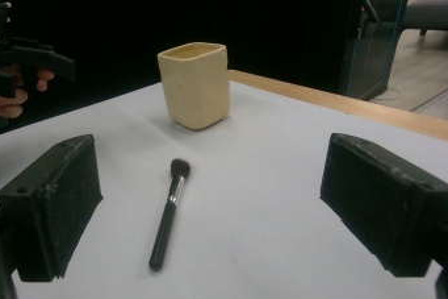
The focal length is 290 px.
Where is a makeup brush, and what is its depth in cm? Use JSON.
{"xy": [179, 165], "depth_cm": 34.2}
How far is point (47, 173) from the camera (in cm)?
7.2
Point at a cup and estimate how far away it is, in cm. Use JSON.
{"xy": [193, 62], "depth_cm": 38.0}
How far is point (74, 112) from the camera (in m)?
0.592
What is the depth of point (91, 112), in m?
0.577
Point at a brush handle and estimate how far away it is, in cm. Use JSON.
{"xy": [164, 231], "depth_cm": 26.0}
